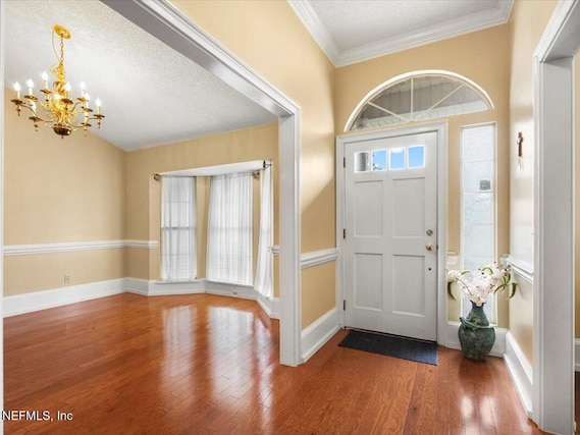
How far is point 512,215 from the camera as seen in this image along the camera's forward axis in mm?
2523

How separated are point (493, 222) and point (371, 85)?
1.85 metres

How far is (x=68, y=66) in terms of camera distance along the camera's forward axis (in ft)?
11.1

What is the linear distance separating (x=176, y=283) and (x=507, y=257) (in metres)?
4.70

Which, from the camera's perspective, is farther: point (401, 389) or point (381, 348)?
point (381, 348)

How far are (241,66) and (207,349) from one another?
8.13ft

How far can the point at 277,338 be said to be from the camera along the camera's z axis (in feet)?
10.2

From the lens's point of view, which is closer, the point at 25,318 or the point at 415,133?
the point at 415,133

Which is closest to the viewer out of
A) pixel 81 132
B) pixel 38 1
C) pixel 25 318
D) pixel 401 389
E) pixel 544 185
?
pixel 544 185

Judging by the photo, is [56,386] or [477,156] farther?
[477,156]

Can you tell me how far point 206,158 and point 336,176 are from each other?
227 centimetres

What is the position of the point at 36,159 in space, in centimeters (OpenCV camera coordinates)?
(-374, -86, 427)

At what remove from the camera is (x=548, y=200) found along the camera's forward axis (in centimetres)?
168

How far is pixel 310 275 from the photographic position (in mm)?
2747

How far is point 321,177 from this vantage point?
3.02 metres

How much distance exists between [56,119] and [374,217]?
354 cm

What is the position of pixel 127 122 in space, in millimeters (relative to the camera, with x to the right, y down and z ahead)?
(-2498, -1459, 4483)

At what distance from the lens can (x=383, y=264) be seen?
10.3ft

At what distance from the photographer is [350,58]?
3288mm

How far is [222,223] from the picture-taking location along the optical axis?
5.11m

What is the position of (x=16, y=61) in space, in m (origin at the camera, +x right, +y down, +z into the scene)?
(-3.21, -1.83, 3.41)

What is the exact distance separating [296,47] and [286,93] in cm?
51

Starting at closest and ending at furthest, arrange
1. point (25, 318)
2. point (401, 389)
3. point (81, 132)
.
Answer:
point (401, 389) < point (25, 318) < point (81, 132)
